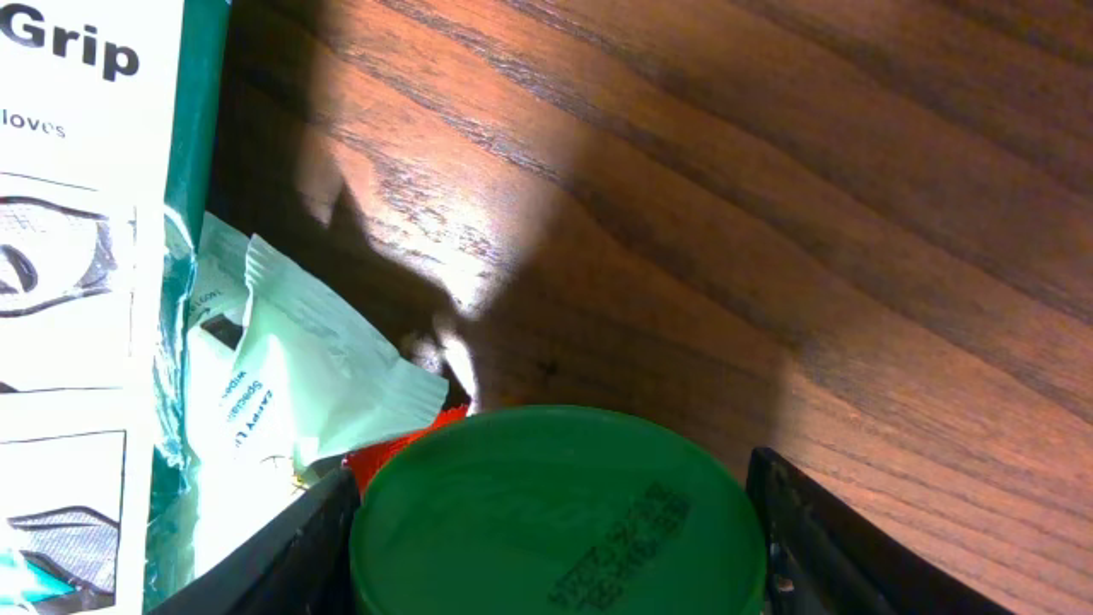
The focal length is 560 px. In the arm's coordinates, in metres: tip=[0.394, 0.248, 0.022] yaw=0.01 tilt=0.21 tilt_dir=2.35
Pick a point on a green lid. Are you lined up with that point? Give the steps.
Green lid: pixel (552, 511)
Spot straight below the gripper: (540, 508)
Offset right in the image ≈ 0.004 m
Offset up in the image ≈ 0.006 m
Image right, in the arm's axes = (cos(yaw), sin(yaw)) = (cos(0.01), sin(0.01)) = (1.000, 0.010)
Image up, in the arm's axes = (-sin(yaw), cos(yaw)) = (-0.010, 1.000)
Move = offset right × image right + offset up × image up = 0.004 × (1.000, 0.010) + 0.006 × (-0.010, 1.000) = (0.004, 0.006) m
New position = tip + move = (0.394, 0.248) + (0.004, 0.006) = (0.398, 0.254) m
Length of the move = √(0.004² + 0.006²) = 0.007 m
Lined up (within 0.02 m)? 0.007 < 0.02, so yes
